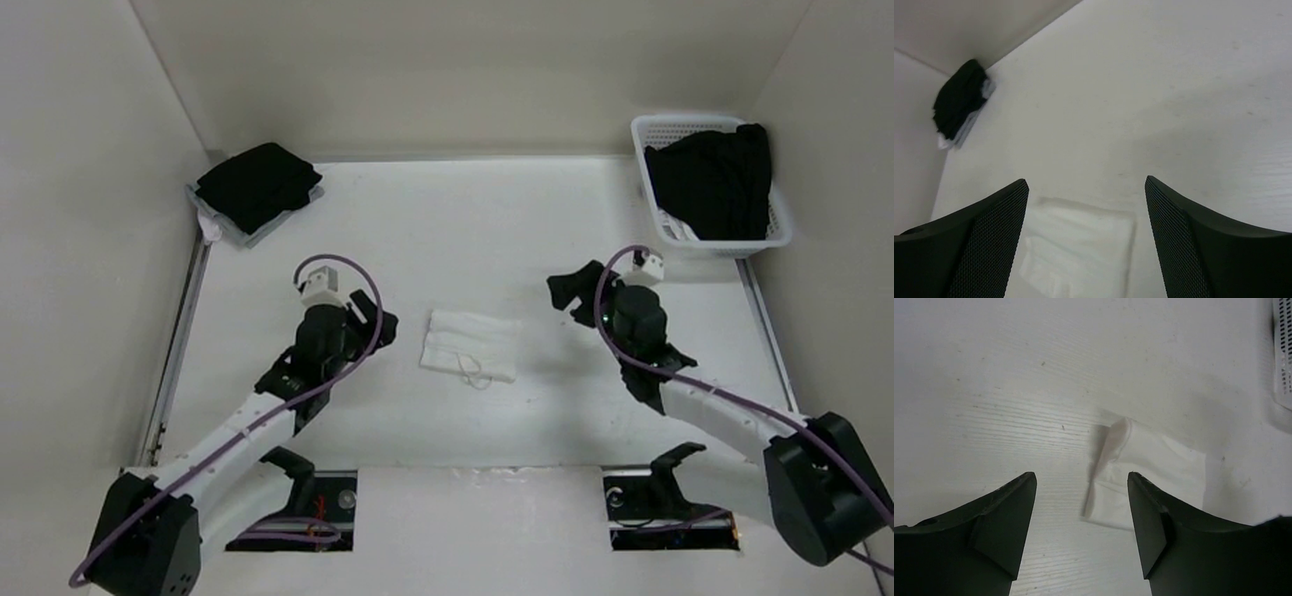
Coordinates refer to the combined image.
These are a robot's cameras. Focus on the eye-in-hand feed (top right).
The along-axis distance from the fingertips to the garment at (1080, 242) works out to 3.2 centimetres.
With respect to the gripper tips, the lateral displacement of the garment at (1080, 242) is 1.2 centimetres to the left.
